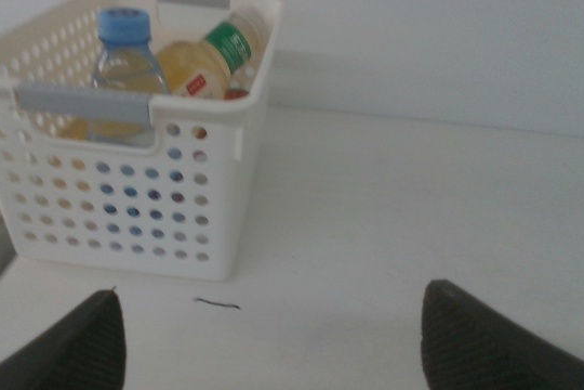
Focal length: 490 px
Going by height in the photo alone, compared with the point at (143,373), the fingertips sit higher.
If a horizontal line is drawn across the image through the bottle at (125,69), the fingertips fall below it.
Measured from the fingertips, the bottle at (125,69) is 24.1 centimeters away.
